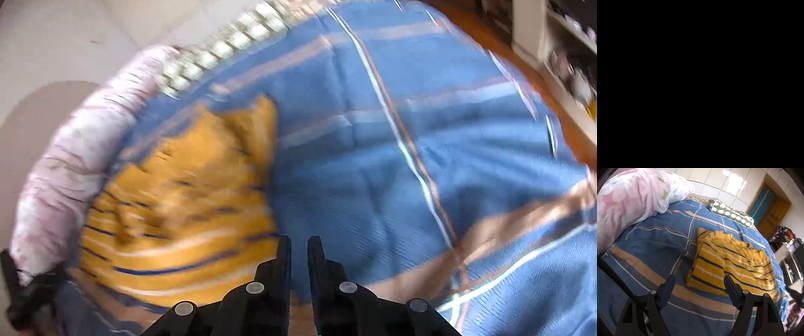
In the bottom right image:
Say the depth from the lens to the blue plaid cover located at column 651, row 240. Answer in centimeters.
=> I'd say 19.1 centimeters.
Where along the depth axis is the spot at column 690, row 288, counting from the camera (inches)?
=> 6.2 inches.
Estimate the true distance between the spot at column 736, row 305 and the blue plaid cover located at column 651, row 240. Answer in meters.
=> Roughly 0.235 meters in a straight line.
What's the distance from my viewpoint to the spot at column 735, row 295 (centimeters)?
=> Looks like 7.0 centimeters.
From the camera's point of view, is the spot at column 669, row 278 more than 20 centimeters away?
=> No.
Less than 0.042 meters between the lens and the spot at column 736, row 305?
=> No.
